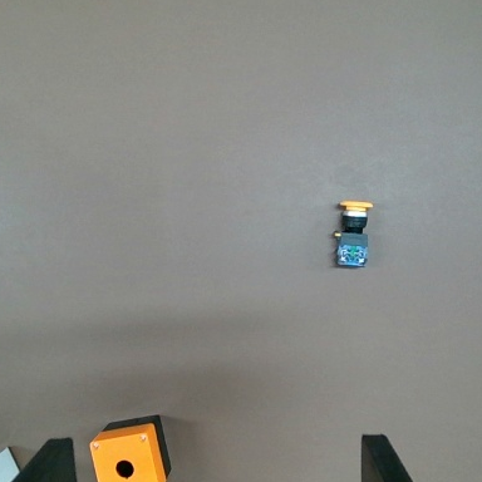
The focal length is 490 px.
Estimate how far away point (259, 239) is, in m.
0.605
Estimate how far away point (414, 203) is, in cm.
58.9
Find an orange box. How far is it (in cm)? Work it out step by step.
Location: (128, 451)
Edges: (95, 467), (167, 452)
Size in pixels = sqrt((167 - 95)^2 + (467 - 452)^2) = 74 px
Physical size ≈ 8.7 cm
Distance from the camera = focal length * physical size / size in pixels = 490 * 8.7 / 74 = 57.6 cm
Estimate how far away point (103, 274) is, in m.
0.619
